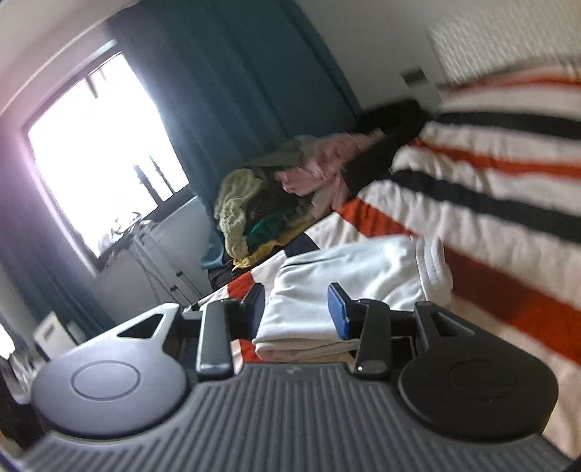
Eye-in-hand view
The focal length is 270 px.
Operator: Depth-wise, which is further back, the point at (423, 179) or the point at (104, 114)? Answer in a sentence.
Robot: It's the point at (104, 114).
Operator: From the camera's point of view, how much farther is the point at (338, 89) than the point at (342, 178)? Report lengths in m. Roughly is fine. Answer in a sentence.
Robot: That's about 0.6 m.
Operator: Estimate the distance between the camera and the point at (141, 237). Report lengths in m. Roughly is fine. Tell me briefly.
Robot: Close to 1.7 m.
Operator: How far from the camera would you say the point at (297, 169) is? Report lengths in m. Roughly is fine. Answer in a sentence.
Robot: It's 1.5 m away.
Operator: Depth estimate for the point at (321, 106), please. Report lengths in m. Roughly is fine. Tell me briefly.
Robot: 1.9 m from the camera.
